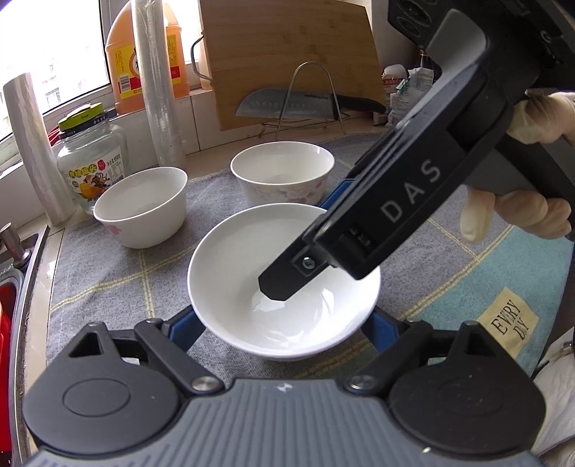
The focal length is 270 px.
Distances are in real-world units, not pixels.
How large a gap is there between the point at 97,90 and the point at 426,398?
624 millimetres

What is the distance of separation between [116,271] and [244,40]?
376mm

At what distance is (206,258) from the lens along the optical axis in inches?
5.96

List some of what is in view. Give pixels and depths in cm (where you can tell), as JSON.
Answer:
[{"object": "rack", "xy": [290, 87], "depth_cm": 37.5}, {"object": "glass jar", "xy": [90, 169]}, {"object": "orange bottle", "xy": [122, 58], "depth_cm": 29.5}, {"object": "grey checked cloth", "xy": [108, 273], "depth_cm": 22.4}, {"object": "cutting board", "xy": [288, 54], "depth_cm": 36.9}, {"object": "shallow white bowl", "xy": [252, 298]}]

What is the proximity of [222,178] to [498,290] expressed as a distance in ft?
1.167

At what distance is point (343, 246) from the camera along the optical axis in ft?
0.254

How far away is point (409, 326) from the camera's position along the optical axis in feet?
0.322

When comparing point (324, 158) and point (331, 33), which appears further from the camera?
point (331, 33)

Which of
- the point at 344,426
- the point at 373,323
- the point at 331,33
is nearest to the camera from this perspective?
the point at 344,426

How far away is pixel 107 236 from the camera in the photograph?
274mm

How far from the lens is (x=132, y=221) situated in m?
0.208

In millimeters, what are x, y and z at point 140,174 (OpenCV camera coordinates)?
(-172, -80, 280)

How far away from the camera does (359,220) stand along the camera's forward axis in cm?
7.4

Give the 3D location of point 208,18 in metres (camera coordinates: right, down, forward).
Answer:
(-0.119, -0.346, 0.295)

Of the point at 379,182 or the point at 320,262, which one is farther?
the point at 320,262

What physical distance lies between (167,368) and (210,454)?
36mm

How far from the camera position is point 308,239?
9.5cm

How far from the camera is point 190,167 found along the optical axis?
40.5 cm
